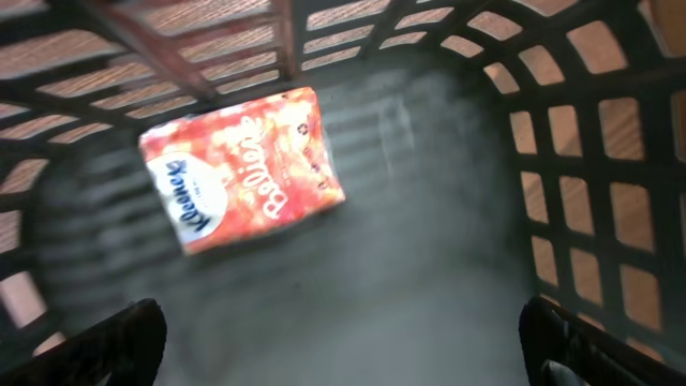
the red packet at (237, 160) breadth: 6.9 centimetres
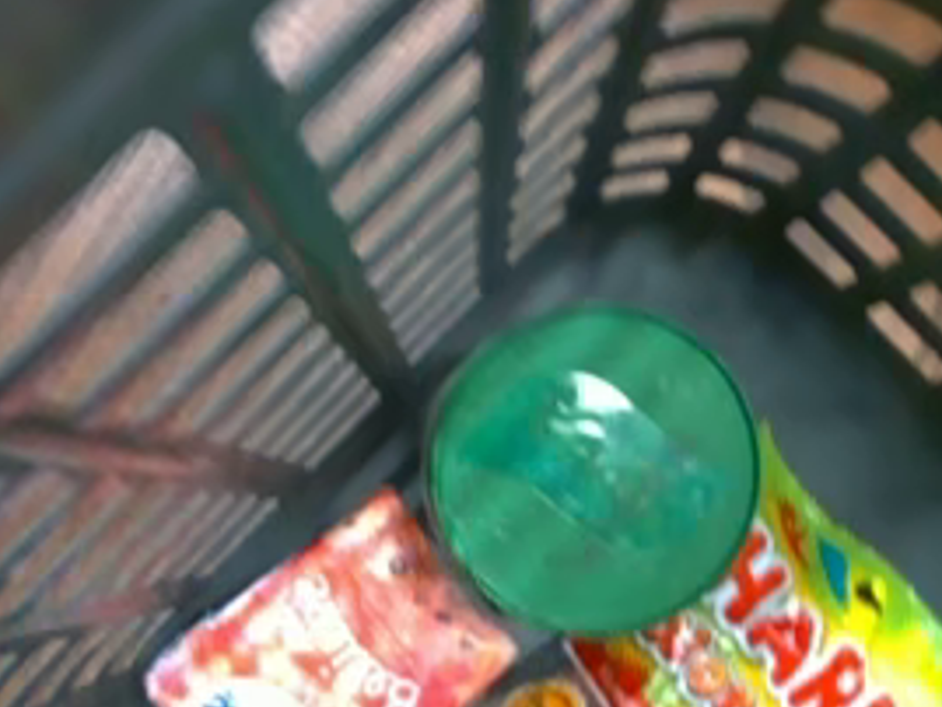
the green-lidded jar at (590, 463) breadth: 6.4 centimetres
